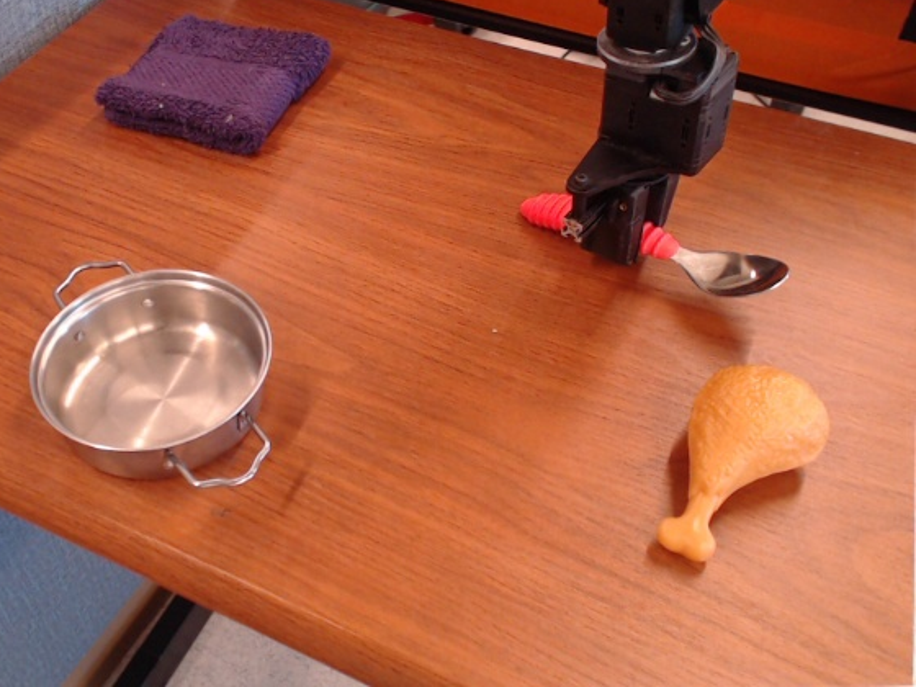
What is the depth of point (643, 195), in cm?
43.7
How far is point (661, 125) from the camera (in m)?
0.413
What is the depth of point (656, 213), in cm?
47.8
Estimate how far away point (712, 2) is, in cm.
39.7
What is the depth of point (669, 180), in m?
0.462
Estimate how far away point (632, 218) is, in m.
0.438
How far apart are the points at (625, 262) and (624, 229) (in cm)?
2.3
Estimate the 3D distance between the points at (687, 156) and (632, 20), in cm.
6.1
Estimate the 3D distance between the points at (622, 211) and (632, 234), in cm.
1.4
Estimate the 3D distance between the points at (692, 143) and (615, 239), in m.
0.068
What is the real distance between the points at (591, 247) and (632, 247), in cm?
2.5
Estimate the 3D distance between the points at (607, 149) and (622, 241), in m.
0.044
